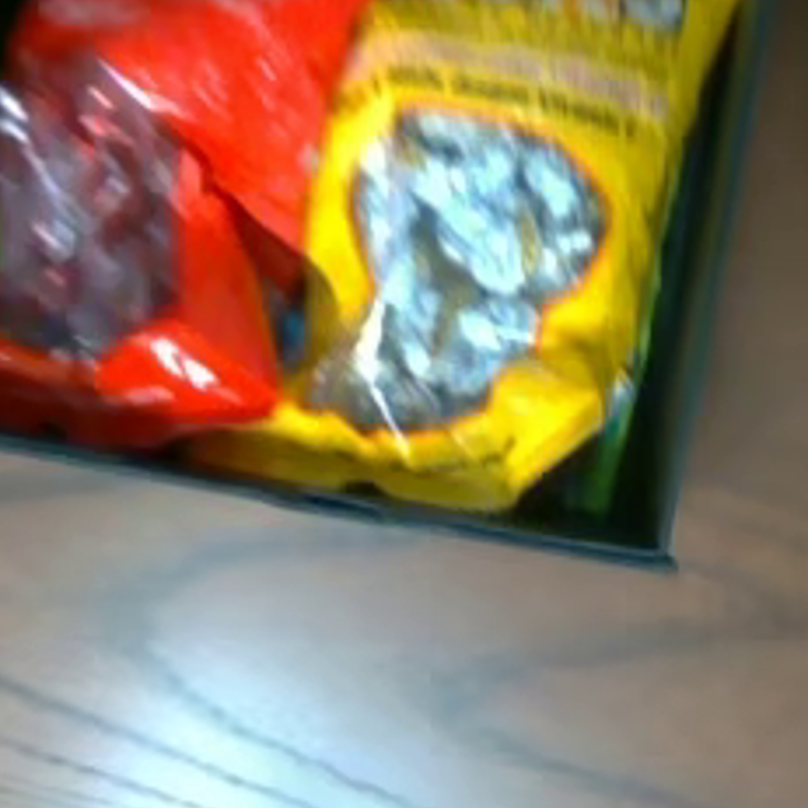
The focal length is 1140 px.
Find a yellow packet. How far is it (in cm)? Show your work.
Pixel: (543, 29)
Opposite edges: (329, 122), (658, 241)
Span in the image = √((658 − 329)² + (241 − 122)²) = 350 px
True span ≈ 8.1 cm
Distance from the camera = focal length × true span / span in the image = 1140 × 8.1 / 350 = 26.4 cm
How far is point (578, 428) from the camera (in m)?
0.249
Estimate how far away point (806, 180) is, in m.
0.304
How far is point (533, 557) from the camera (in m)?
0.318
